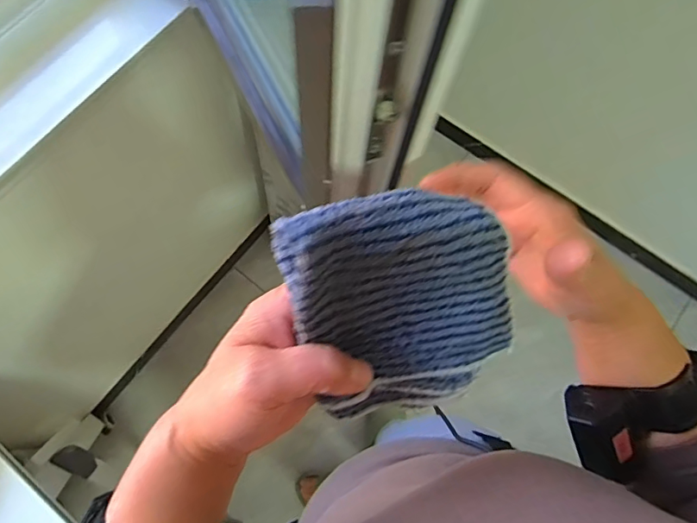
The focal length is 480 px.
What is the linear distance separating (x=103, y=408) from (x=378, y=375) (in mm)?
1269

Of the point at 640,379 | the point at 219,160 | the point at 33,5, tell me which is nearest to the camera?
the point at 640,379

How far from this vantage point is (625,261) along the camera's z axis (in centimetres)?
159.8

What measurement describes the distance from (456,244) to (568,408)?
167 mm

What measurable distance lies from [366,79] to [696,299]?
1.696m

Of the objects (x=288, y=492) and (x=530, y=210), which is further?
(x=288, y=492)

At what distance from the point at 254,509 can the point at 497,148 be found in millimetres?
1326

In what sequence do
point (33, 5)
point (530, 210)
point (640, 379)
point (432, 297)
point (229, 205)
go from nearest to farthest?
point (432, 297) → point (530, 210) → point (640, 379) → point (33, 5) → point (229, 205)

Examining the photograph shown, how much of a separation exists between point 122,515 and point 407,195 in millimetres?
215

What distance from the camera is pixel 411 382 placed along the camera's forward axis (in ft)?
0.832

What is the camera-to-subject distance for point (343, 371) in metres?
0.212

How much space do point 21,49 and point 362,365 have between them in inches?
26.75

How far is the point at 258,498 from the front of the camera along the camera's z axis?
50.77 inches

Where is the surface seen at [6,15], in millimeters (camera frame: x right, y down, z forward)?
(-436, -313, 588)

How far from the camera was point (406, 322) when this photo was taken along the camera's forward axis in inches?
9.29

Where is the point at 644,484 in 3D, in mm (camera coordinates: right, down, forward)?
(198, 150, 335)

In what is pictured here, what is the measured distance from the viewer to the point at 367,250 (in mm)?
210

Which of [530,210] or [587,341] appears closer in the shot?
[530,210]

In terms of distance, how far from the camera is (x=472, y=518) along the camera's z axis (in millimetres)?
250

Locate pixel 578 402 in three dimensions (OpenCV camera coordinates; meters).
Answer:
(0.147, 0.090, 0.317)

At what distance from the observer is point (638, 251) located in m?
1.572

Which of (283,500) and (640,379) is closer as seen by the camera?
(640,379)

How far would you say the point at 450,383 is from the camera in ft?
0.833
